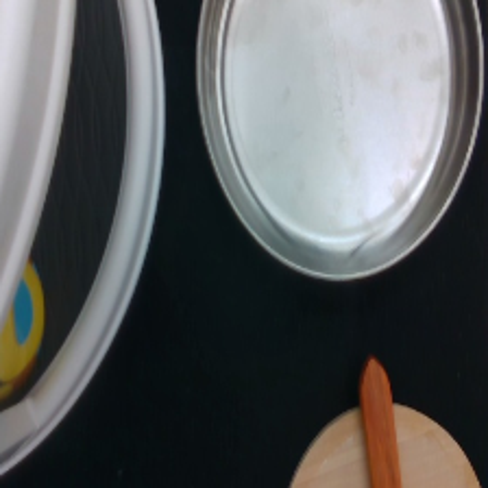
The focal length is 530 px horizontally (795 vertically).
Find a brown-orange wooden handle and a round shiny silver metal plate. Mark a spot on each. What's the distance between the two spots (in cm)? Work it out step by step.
Brown-orange wooden handle: pixel (380, 423), depth ≈ 31.1 cm
Round shiny silver metal plate: pixel (338, 131), depth ≈ 32.3 cm
Difference in the image plane ≈ 11.6 cm
Depth difference = 32.3 − 31.1 = 1.2 cm
Straight-line distance = √(difference in the image plane² + depth difference²) = √(11.6² + 1.2²) = 11.7 cm
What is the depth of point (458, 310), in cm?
32.2
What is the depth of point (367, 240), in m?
0.320
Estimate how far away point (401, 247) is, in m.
0.316
